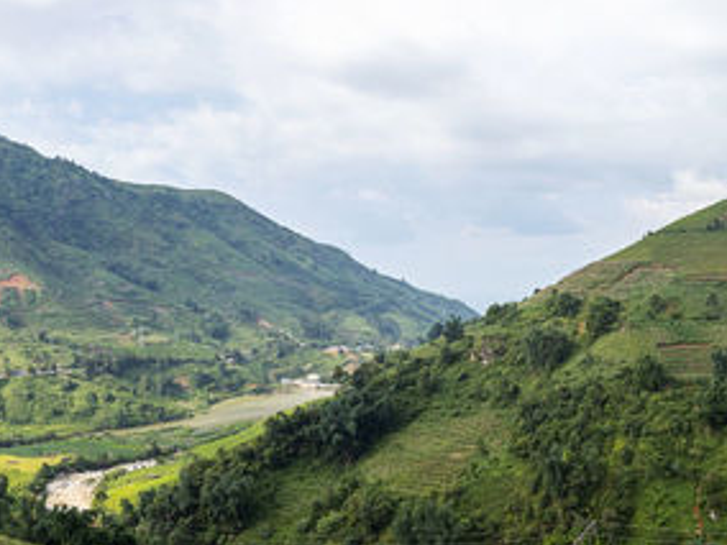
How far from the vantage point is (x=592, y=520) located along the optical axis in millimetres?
74307

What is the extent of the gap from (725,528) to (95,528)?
6073cm

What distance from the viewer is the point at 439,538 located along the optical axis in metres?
76.1

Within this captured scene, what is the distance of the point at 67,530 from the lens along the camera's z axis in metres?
68.2

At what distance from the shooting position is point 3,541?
55367mm

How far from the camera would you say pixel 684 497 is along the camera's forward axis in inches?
2915

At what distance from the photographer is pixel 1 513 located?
7568 cm

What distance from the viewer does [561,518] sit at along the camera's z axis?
252 feet

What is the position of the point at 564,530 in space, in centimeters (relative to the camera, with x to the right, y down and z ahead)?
(2107, 2709, 7577)

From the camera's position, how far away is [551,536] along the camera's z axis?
75645mm

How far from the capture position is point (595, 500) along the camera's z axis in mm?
77409

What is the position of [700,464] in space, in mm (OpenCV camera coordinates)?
(35252, 20139, 75885)

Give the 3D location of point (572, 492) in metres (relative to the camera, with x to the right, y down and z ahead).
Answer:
(22.39, 23.63, 77.73)
